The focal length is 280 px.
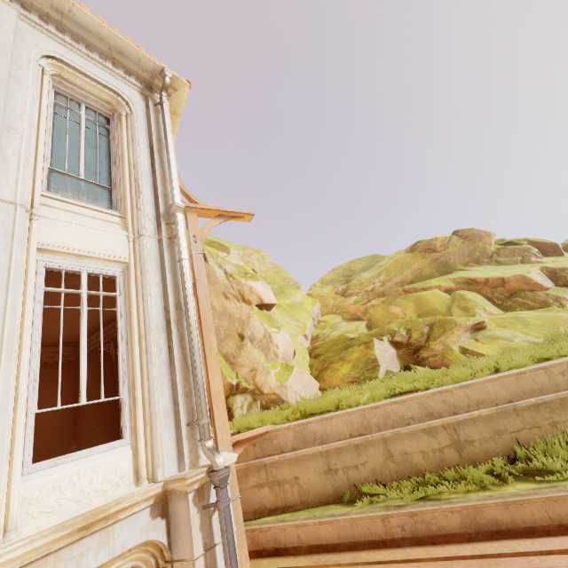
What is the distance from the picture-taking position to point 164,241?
17.3 feet

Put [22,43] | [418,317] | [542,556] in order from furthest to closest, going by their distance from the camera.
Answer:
[418,317] > [22,43] > [542,556]

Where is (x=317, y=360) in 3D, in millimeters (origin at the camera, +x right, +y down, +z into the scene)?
(1369, 3157, 11680)

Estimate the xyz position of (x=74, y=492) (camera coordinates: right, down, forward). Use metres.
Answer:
(-2.47, 2.46, 3.35)

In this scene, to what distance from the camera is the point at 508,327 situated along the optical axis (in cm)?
967

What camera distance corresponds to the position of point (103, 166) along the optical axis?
5.58 meters

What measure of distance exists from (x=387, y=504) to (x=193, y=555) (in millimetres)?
3441

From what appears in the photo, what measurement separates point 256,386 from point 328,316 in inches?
368

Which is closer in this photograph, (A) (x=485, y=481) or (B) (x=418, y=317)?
(A) (x=485, y=481)

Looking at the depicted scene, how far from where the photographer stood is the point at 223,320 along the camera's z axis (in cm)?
1017

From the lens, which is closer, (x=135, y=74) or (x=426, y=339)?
(x=135, y=74)

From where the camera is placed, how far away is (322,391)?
32.7 feet

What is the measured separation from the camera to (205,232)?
6488 mm

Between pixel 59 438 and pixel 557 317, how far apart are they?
1677 centimetres

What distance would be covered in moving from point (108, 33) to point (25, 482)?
7.80 metres

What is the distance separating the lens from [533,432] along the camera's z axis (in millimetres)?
5473

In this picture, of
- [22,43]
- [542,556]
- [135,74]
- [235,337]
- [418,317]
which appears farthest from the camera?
[418,317]

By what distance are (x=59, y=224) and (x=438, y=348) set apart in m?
10.5

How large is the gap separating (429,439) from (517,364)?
2514mm

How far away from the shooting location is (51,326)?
8.04m

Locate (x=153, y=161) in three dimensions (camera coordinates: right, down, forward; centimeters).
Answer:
(-270, -256, 591)

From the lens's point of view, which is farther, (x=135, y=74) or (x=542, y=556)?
(x=135, y=74)

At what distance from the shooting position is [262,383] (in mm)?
8992
